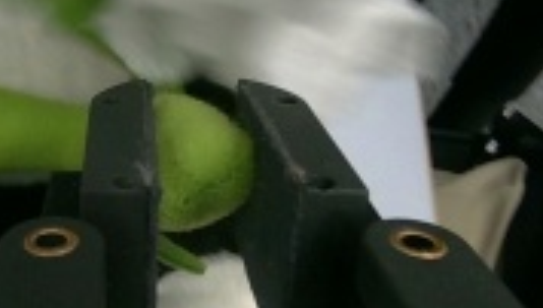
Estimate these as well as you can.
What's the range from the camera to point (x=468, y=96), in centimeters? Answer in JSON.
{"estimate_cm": 57.9}
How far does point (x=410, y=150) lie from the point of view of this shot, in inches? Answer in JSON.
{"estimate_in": 11.9}
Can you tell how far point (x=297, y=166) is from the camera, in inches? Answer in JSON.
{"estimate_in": 3.3}
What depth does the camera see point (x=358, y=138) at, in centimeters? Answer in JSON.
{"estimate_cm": 29.4}
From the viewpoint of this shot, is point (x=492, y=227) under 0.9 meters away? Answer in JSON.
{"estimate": true}
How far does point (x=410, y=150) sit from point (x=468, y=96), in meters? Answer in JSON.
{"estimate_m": 0.298}
